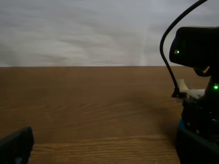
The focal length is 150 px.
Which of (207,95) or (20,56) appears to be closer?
(207,95)

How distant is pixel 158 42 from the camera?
64.6 centimetres

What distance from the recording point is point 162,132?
1.117 ft

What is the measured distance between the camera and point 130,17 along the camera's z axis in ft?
1.89

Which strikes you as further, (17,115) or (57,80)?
(57,80)

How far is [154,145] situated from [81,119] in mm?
173

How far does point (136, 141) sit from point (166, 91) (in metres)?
0.25

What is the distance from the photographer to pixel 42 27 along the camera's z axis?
0.54 metres

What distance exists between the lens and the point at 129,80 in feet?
1.83

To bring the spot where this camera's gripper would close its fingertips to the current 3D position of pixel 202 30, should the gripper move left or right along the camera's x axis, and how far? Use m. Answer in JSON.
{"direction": "right", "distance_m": 0.141}

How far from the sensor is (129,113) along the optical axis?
0.39 m

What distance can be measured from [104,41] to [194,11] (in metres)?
0.38

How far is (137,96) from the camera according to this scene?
46.3 centimetres

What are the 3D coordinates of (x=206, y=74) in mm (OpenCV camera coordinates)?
(159, -12, 248)

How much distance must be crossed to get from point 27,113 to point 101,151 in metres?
0.21

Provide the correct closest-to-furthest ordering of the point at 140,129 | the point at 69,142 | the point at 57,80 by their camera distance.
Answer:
the point at 69,142 < the point at 140,129 < the point at 57,80

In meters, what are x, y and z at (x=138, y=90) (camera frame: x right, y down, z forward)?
(0.096, 0.027, 0.498)

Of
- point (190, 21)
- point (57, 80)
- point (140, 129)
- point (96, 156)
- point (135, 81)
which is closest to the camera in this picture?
point (96, 156)

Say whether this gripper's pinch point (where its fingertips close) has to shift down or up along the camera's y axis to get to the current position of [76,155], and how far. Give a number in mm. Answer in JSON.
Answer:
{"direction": "down", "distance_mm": 102}

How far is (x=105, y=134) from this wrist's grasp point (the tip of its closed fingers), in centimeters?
23.9

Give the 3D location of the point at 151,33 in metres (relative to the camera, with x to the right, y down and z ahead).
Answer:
(0.172, -0.203, 0.619)

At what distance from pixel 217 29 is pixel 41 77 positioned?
51.3cm

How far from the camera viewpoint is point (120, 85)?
1.710ft

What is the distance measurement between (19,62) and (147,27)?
53.8 centimetres

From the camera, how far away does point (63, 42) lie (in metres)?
0.58

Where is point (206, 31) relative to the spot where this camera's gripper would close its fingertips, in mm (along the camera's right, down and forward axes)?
(144, -109, 124)

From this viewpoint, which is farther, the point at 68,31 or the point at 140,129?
the point at 68,31
